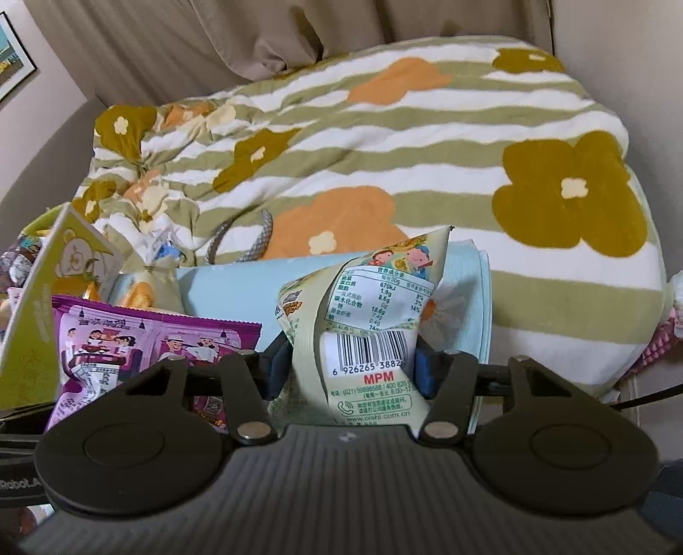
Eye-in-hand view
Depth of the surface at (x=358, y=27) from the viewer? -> 0.939 metres from the camera.
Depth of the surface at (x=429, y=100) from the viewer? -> 0.629 metres from the camera.
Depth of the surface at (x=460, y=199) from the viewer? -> 0.467 metres from the camera.
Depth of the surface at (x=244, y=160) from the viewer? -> 0.776 metres from the camera.
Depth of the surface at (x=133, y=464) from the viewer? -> 0.039 metres from the camera.
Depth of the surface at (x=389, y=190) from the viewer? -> 0.531 metres from the camera.
